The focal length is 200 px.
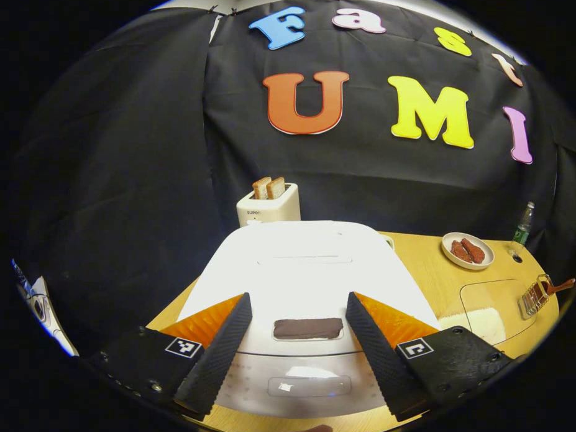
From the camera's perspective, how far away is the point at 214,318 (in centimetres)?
10.9

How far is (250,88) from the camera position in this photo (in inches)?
24.71

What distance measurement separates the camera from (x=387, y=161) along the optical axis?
611 mm

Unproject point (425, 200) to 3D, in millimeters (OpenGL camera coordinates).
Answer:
(515, 70, -618)

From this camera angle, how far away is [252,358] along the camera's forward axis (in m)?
0.104

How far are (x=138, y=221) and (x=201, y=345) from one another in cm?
72.4

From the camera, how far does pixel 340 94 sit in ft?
1.826

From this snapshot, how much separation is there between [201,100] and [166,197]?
50.7 cm

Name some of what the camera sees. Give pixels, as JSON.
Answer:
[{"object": "rice cooker", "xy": [295, 265]}]

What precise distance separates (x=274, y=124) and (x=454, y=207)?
796 mm

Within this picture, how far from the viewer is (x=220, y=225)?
0.931 m

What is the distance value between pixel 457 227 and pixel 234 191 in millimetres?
977

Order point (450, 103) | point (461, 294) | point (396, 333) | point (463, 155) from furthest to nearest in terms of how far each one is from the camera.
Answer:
point (463, 155), point (450, 103), point (461, 294), point (396, 333)

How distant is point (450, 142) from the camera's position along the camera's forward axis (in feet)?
1.599

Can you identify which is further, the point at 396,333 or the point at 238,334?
the point at 238,334

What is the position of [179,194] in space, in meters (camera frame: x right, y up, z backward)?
(-0.447, 0.101, -0.721)

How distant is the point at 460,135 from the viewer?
1.513ft

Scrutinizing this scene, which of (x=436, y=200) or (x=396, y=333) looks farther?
(x=436, y=200)
